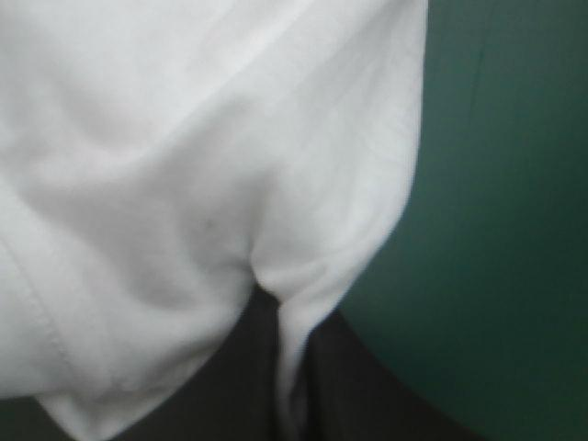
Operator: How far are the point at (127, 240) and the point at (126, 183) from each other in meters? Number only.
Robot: 0.015
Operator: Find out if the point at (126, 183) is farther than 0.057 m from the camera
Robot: Yep.
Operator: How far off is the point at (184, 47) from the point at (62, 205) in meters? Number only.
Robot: 0.049
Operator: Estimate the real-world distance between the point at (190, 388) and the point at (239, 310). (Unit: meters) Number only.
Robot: 0.046
